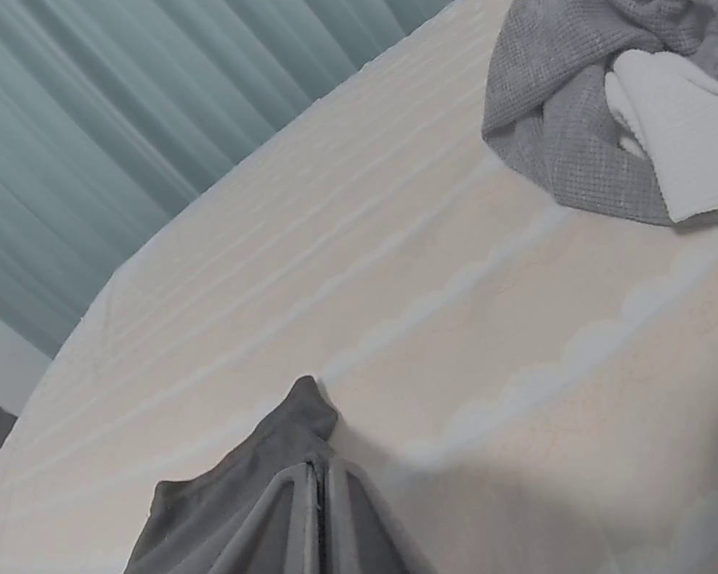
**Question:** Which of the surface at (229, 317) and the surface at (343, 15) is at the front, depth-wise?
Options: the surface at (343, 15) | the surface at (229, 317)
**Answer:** the surface at (229, 317)

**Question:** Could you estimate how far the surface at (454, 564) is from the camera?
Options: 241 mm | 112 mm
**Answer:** 112 mm

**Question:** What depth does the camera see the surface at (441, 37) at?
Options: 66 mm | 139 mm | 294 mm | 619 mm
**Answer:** 619 mm

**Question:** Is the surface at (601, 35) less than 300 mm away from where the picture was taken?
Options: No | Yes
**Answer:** Yes

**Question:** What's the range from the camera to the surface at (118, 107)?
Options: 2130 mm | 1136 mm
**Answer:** 1136 mm

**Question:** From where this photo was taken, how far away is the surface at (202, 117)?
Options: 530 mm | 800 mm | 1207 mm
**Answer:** 1207 mm

